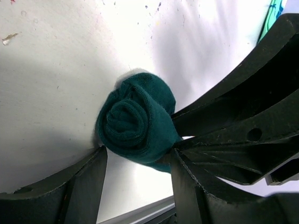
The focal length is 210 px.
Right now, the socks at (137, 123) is 0.033 metres from the gripper tips.
